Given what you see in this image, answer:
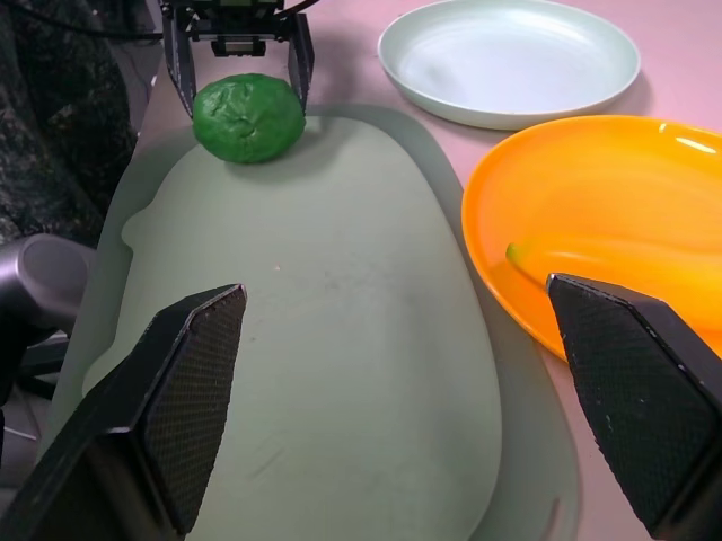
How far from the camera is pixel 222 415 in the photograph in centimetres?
8.4

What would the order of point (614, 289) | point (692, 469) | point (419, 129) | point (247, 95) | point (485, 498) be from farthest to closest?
1. point (419, 129)
2. point (247, 95)
3. point (485, 498)
4. point (614, 289)
5. point (692, 469)

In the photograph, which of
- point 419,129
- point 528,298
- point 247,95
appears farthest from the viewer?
point 419,129

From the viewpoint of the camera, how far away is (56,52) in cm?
52.9

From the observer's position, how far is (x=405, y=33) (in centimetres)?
37.3

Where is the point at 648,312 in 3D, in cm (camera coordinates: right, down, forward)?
(4.9, 0.7, 7.3)

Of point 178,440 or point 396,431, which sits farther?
point 396,431

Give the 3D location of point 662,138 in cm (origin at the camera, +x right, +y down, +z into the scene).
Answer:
(19.2, -8.2, 27.4)

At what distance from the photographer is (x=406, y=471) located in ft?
0.56

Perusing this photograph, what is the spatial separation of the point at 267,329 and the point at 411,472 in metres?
0.09

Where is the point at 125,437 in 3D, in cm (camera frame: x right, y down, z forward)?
(-2.9, 2.1, 5.5)

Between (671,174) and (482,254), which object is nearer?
(482,254)

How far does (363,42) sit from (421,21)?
53mm

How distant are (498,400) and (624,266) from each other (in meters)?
0.08

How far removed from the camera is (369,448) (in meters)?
0.18

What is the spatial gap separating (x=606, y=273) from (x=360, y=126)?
0.617 feet

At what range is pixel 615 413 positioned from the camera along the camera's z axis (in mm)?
76

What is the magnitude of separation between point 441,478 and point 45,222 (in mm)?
578

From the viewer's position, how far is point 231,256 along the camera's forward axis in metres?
0.24

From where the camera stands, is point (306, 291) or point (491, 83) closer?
point (306, 291)

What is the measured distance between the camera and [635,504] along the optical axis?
7.0cm

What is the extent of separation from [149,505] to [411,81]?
338 millimetres

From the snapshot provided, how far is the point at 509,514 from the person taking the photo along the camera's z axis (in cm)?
16.1
